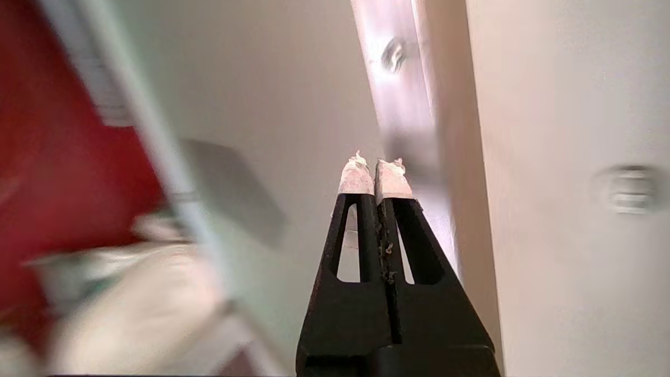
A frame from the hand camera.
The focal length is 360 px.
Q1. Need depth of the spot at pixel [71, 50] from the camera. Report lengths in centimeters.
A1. 56.6 centimeters

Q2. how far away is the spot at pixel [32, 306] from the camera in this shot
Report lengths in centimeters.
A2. 61.1 centimeters

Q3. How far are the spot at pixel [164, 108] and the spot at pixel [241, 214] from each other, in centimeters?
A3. 19.3 centimeters

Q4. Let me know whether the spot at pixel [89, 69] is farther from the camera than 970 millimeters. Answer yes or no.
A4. no

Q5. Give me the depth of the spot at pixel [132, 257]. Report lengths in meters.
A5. 0.638 meters

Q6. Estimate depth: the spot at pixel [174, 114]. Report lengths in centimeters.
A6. 53.5 centimeters

